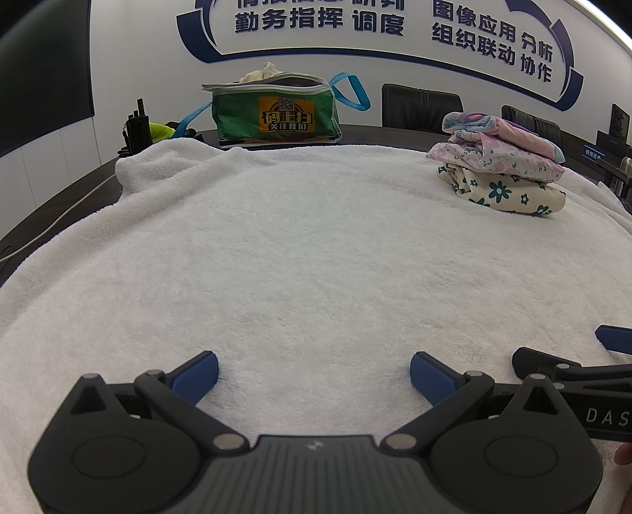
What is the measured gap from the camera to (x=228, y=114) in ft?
1.825

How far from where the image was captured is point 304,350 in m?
0.160

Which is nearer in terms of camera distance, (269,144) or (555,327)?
(555,327)

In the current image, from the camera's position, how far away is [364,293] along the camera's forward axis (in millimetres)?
198

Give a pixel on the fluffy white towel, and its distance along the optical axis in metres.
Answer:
(300,253), 0.237 metres

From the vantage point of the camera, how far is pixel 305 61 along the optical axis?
6.428 feet

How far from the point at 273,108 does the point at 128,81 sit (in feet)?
8.412

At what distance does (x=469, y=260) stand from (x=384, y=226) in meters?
0.089

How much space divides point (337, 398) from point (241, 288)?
10.5 centimetres

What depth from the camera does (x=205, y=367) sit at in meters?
0.129

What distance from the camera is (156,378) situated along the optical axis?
9.2cm

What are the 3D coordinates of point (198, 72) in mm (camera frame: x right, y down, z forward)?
(-1046, -1907, 1981)

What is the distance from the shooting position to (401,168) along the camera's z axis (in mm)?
431

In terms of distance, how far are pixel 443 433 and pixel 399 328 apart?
0.111 meters

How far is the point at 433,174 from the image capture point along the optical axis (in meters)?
0.414

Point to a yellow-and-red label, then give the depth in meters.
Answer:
(276, 115), 0.553 meters

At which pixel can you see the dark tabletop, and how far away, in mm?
[91,185], 467 mm

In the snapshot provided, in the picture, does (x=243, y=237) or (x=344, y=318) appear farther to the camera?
(x=243, y=237)

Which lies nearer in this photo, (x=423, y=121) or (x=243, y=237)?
(x=243, y=237)

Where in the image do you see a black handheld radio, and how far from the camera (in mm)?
(136,129), 544 mm

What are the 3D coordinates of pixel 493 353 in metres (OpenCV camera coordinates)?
(0.110, 0.042, 0.153)
